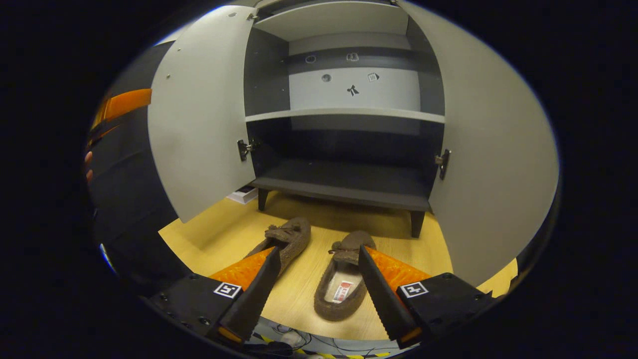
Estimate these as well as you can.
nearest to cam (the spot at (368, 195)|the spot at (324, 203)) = The spot at (368, 195)
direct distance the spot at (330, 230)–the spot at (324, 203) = 128 mm
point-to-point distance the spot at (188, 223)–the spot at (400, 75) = 932 mm
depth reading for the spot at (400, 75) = 370 mm
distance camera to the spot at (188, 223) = 387 mm
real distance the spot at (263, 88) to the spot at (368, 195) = 469 mm
